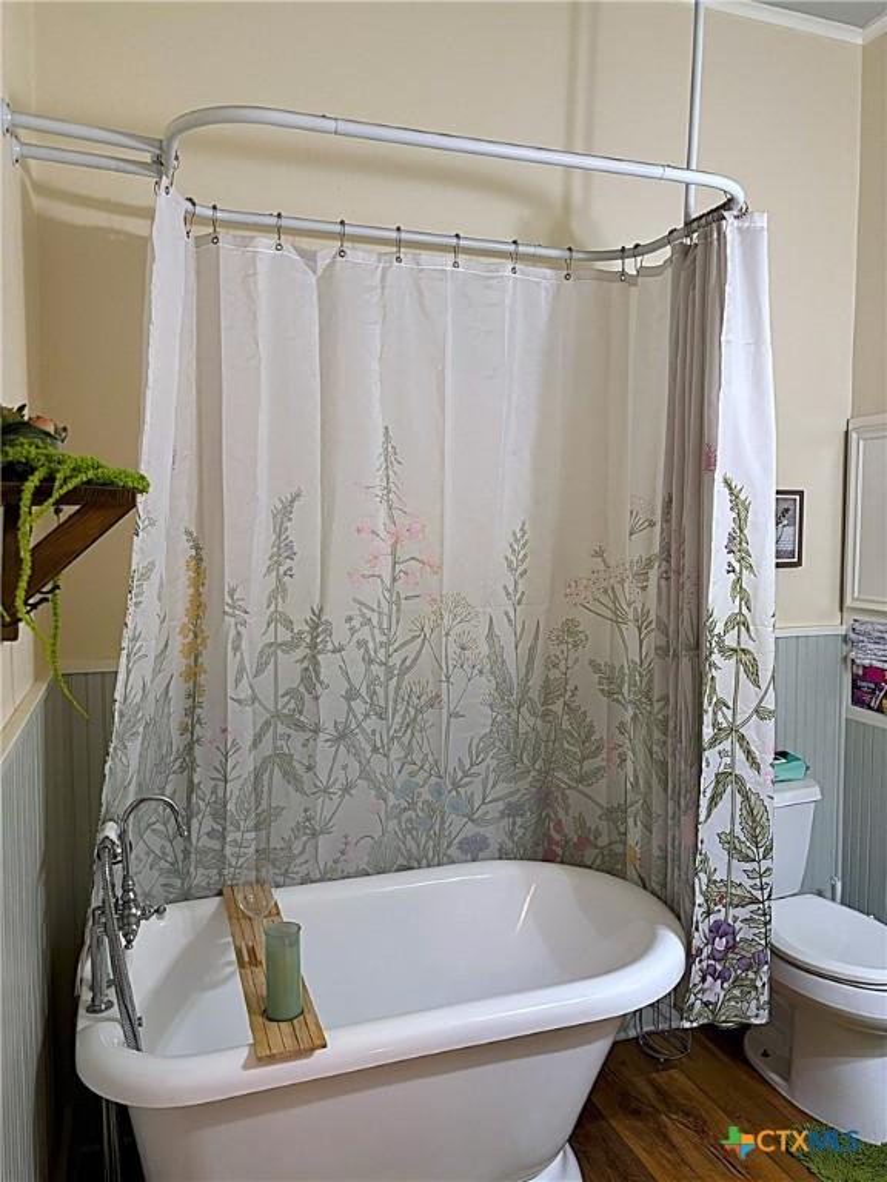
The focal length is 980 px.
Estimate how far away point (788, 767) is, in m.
2.807
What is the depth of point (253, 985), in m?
1.719
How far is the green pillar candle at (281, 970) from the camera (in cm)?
171.2
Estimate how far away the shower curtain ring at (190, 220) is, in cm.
218.2
